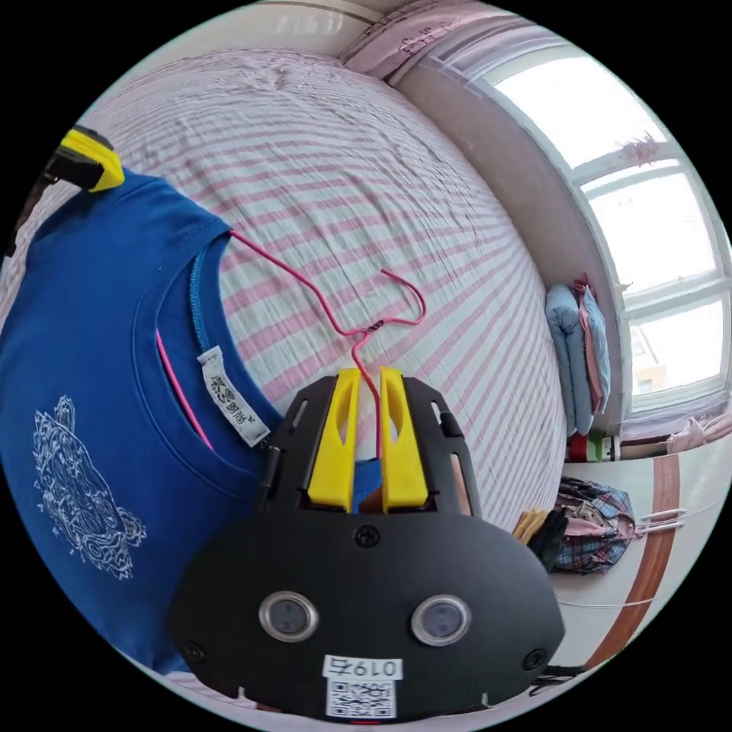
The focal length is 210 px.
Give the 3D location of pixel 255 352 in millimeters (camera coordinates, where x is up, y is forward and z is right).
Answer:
(15, 164, -94)

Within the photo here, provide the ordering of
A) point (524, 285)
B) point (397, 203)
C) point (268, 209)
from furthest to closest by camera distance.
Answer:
point (524, 285) → point (397, 203) → point (268, 209)

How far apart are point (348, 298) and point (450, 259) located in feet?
0.80

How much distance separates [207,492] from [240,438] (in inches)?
2.13

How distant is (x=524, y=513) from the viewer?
41.1 centimetres

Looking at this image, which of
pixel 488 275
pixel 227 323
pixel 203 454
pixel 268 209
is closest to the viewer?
pixel 203 454

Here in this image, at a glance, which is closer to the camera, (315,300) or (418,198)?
(315,300)

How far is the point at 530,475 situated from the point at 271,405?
2.145 feet

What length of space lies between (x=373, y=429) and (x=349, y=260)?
19.0cm

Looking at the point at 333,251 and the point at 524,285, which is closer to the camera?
the point at 333,251

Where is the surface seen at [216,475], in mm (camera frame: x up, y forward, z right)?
(-81, 129, -118)

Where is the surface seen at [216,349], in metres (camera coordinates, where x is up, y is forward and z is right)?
(0.017, 0.145, -0.121)

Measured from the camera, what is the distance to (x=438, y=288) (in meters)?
0.31

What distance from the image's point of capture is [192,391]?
0.13 m

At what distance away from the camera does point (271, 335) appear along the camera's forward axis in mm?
173

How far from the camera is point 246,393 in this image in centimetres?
15.3

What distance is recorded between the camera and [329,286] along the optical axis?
0.21 metres

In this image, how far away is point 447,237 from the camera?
0.35 metres

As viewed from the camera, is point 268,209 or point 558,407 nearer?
point 268,209

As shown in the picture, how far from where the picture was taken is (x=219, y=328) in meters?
0.15

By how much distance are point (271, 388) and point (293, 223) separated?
0.18 meters

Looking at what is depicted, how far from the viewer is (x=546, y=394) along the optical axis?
54.8cm

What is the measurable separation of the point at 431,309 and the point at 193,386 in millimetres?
291
